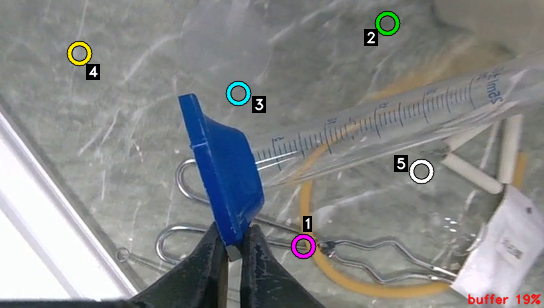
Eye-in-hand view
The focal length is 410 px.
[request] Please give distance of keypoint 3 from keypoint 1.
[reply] About 12.2 cm
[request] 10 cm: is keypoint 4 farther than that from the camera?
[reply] Yes
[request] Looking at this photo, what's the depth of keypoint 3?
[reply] About 29.3 cm
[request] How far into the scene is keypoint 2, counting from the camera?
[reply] About 31.1 cm
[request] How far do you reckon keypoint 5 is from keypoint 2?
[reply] About 11.4 cm
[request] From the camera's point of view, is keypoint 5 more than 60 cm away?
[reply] No
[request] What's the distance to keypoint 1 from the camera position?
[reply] About 30.7 cm
